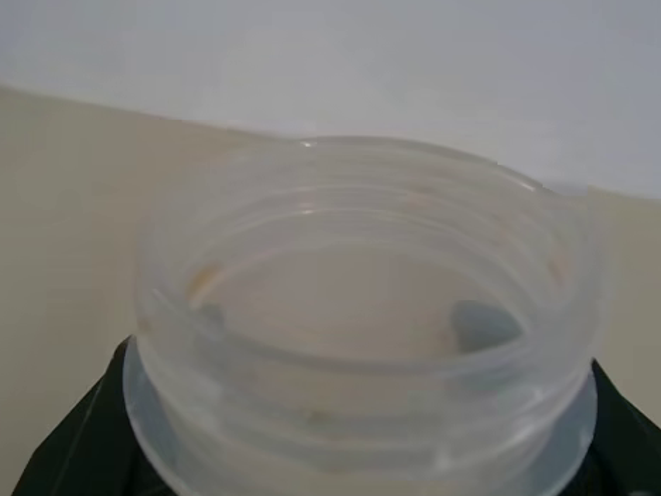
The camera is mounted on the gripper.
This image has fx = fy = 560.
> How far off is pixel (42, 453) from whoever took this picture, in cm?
Somewhere near 6.2 cm.
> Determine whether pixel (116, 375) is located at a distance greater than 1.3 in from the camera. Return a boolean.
true
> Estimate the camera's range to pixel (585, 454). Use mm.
Depth: 67 mm.
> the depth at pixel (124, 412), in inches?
Maybe 2.6 in.
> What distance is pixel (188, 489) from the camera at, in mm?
Estimated at 65 mm.
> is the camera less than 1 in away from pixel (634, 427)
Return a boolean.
false
